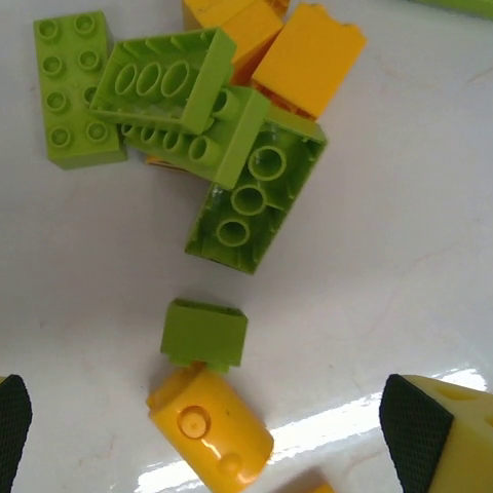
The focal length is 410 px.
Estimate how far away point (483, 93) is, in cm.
18.8
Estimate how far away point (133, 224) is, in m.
0.19
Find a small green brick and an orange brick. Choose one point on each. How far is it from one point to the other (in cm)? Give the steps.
Small green brick: at (203, 333), depth: about 15.5 cm
Orange brick: at (210, 425), depth: about 15.5 cm
Difference across the image: about 3.6 cm
Depth difference = 15.5 - 15.5 = 0.0 cm
Distance = sqrt(difference across the image^2 + depth difference^2) = sqrt(3.6^2 + 0.0^2) = 3.6 cm
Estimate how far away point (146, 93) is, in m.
0.14
